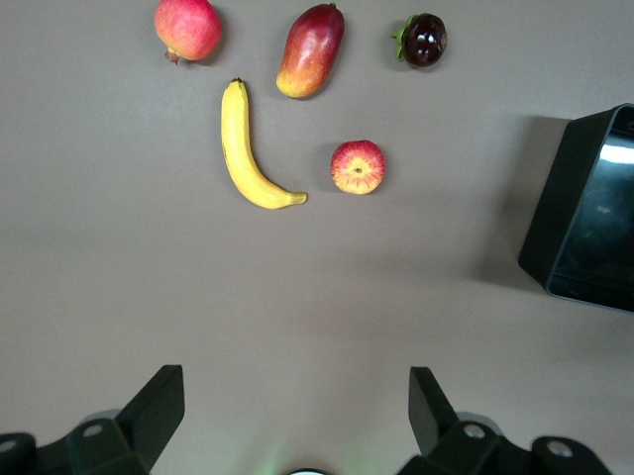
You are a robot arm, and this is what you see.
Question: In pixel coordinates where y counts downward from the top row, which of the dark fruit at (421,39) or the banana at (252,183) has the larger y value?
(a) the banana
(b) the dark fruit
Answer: (a) the banana

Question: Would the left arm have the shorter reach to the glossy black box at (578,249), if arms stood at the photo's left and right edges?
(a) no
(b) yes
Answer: (a) no

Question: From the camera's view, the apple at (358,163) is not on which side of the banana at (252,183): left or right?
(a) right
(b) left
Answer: (b) left

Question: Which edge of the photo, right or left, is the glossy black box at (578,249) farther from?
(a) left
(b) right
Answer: (a) left

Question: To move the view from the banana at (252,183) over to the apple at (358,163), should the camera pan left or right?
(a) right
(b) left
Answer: (a) right

